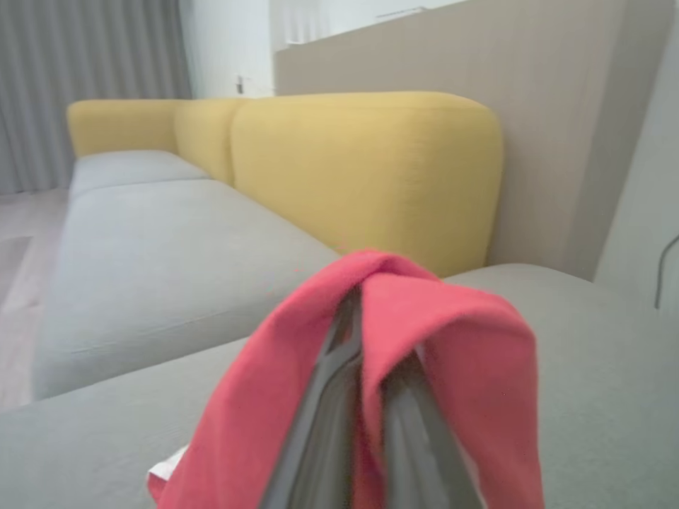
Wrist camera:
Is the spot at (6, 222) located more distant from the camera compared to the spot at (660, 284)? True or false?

True.

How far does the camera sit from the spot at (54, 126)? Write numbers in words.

Two thousand nine hundred one millimetres.

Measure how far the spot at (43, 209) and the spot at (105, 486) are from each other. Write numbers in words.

Two thousand eight hundred sixty-five millimetres.

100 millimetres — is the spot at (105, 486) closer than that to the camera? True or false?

False.

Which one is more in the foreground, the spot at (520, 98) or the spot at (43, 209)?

The spot at (520, 98).

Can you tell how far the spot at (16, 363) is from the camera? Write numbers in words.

Nine hundred sixty-three millimetres.

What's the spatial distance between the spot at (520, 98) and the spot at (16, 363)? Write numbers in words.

One thousand four hundred fifty-nine millimetres.

